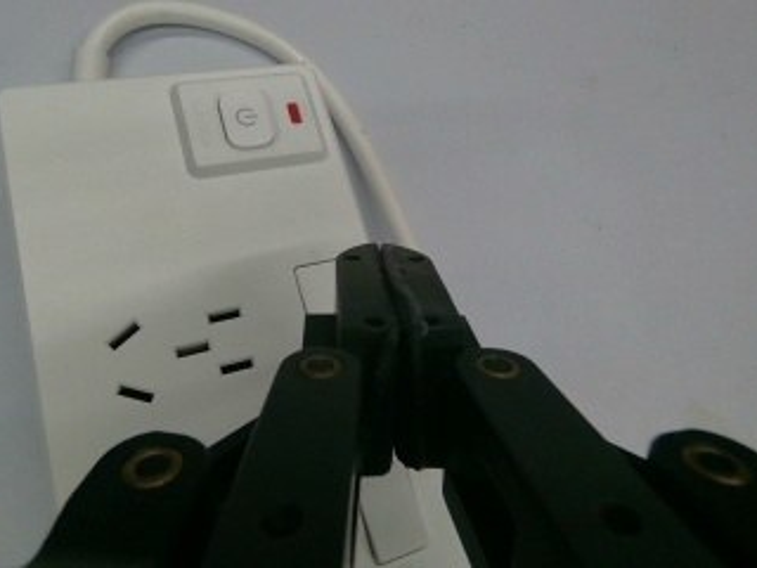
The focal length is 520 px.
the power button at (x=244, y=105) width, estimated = 0.5 inches
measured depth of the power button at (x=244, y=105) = 5.6 inches
